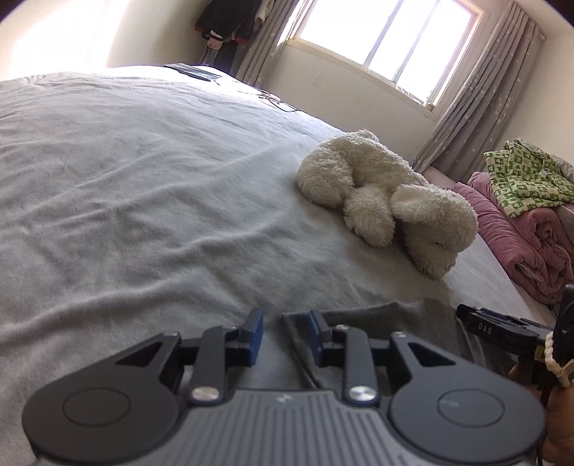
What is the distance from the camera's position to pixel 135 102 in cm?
39.7

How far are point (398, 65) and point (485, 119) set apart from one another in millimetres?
922

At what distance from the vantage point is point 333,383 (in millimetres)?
147

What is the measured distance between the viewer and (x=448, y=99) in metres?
1.723

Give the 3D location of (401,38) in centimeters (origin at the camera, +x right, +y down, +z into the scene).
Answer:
(105.0, -190.6, 164.0)

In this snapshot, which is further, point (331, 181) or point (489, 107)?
point (489, 107)

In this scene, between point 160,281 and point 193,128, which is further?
point 193,128

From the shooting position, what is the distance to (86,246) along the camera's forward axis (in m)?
0.140

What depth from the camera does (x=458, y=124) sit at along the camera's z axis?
1690 millimetres

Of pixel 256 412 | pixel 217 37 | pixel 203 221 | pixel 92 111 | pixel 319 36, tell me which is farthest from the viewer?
pixel 319 36

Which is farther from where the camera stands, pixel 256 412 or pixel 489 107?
pixel 489 107

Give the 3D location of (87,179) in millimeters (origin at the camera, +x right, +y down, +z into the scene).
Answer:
(-175, -66, 187)

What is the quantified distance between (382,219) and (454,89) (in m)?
2.364

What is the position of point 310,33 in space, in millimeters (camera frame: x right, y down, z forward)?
(239, -1933, 1774)

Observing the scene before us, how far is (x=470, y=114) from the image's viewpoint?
161.4 centimetres

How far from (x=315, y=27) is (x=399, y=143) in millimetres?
1300

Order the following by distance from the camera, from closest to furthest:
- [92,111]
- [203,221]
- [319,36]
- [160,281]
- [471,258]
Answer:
[160,281], [203,221], [92,111], [471,258], [319,36]

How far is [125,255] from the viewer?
0.151 metres

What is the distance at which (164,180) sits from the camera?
229 millimetres

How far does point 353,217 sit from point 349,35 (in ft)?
7.838

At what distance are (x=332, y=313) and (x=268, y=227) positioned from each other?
0.342ft

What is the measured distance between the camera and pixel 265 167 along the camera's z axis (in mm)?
357

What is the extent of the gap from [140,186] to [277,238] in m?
0.132
